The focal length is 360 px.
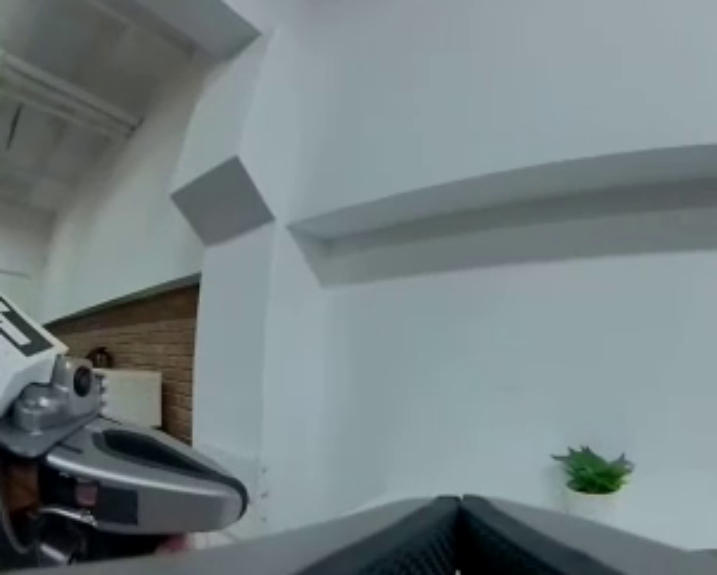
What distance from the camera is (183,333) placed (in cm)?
170.5

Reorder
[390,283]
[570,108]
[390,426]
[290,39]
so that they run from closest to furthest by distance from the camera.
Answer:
[570,108] < [390,426] < [390,283] < [290,39]

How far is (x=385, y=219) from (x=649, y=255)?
0.670m

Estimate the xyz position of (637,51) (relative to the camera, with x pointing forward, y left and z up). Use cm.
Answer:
(53.8, -54.6, 52.7)

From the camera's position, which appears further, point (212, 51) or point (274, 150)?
point (212, 51)

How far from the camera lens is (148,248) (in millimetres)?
1832

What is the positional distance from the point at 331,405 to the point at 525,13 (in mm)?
1193

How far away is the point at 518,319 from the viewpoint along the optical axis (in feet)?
2.455

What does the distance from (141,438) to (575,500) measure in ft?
2.241

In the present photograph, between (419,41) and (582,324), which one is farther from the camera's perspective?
(419,41)

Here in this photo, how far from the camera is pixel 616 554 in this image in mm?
53

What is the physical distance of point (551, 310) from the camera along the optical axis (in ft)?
2.308

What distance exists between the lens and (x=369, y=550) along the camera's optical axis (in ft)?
0.240

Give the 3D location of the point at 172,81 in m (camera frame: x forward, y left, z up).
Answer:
(2.364, 1.358, 1.421)

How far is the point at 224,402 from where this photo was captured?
1.051 m

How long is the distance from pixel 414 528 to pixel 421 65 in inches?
41.39

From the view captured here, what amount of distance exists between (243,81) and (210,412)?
1.016 m

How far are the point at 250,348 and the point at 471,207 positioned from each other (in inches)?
27.65

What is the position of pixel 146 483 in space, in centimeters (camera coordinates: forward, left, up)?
(15.7, 10.8, -9.0)

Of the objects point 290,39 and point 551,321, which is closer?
point 551,321

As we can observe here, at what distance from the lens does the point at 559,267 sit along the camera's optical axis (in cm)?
71.3

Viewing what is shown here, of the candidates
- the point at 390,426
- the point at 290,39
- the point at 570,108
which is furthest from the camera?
the point at 290,39

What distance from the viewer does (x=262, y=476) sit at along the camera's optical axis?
886 mm
